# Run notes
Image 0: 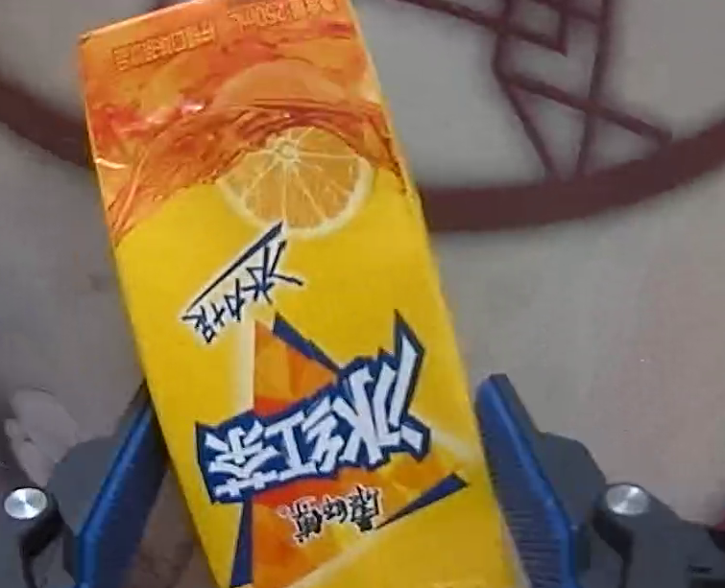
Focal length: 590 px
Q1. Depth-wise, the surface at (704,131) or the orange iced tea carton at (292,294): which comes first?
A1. the orange iced tea carton at (292,294)

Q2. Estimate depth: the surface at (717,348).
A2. 14.8 cm

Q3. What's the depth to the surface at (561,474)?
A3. 8.9 cm

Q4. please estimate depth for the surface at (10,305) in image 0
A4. 13.5 cm

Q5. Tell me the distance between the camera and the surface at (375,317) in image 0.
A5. 10.4 cm

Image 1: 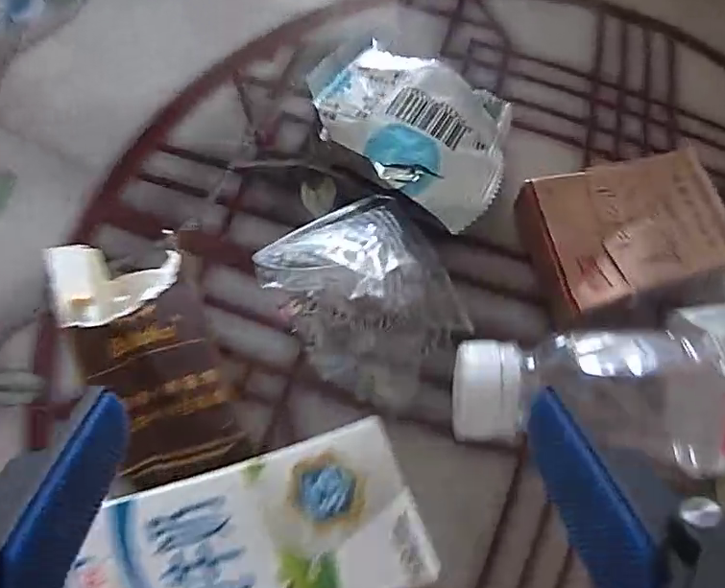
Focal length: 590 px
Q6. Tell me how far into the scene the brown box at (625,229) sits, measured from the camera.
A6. 21.0 cm

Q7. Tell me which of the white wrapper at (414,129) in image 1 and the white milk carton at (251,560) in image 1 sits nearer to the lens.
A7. the white milk carton

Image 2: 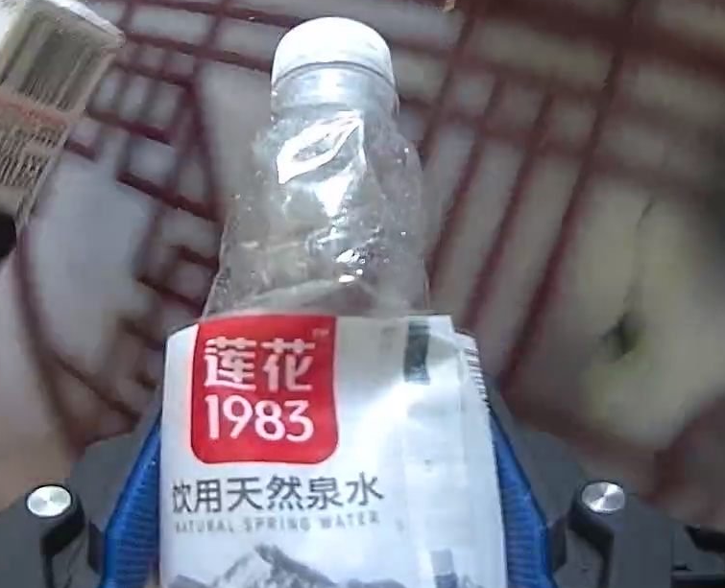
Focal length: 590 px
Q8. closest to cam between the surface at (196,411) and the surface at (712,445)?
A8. the surface at (196,411)

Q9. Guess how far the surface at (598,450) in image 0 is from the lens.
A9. 14.6 cm

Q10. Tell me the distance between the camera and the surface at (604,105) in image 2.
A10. 13.9 cm

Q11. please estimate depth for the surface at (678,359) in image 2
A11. 13.0 cm

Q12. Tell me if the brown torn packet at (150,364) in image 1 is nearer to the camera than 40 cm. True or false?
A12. true

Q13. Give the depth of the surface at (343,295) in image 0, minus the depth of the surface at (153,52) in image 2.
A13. -9.1 cm

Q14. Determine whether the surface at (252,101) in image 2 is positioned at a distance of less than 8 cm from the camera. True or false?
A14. false

